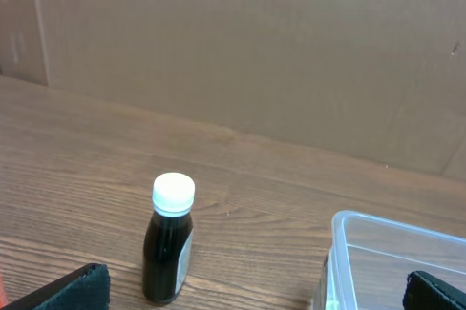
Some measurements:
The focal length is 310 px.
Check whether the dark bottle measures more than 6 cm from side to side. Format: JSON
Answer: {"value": false}
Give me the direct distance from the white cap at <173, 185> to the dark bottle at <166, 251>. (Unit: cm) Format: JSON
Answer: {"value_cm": 5.1}
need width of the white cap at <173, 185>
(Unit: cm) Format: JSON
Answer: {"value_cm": 2.8}
